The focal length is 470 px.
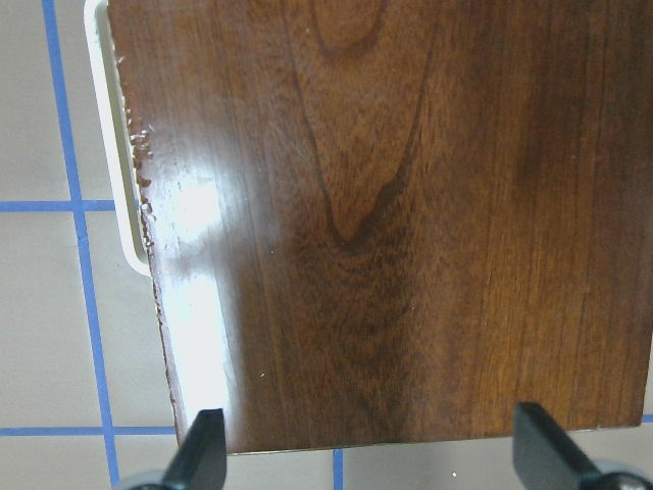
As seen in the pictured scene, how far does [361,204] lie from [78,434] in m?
0.444

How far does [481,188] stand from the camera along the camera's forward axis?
9.18 inches

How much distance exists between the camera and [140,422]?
0.495 m

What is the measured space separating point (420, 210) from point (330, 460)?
372mm

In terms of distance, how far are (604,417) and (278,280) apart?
0.660 ft

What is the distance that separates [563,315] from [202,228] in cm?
19.4

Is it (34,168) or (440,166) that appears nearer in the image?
(440,166)

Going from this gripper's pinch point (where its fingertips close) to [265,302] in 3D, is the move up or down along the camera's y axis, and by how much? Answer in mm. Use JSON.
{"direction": "up", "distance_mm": 29}

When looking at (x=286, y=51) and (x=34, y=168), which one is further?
(x=34, y=168)

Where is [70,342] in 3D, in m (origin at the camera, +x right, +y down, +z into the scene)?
(-0.258, 0.096, 0.473)

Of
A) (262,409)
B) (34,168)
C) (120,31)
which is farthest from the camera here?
(34,168)

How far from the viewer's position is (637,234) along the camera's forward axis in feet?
0.797

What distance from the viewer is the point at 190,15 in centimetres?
21.0

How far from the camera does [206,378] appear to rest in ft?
0.832

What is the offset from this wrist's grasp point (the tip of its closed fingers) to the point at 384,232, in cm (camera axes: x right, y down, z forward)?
(1.5, -6.5, 7.7)

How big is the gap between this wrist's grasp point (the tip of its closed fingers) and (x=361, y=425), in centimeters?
11.1

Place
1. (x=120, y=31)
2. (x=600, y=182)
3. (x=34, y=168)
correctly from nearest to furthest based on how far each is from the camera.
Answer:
(x=120, y=31), (x=600, y=182), (x=34, y=168)

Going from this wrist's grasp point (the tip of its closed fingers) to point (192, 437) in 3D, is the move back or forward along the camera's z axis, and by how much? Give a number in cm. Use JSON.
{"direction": "back", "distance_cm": 3.4}

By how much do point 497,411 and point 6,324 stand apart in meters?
0.460

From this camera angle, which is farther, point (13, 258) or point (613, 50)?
point (13, 258)

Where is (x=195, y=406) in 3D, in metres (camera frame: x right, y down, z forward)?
(-0.073, 0.087, 0.257)

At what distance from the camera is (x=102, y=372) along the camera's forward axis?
48.1 centimetres

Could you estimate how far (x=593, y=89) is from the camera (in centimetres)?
22.3

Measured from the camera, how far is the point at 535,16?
0.702ft

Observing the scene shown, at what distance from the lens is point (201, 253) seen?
23.7 cm

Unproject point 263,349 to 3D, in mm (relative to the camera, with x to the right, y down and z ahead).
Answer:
(-35, 54, 251)
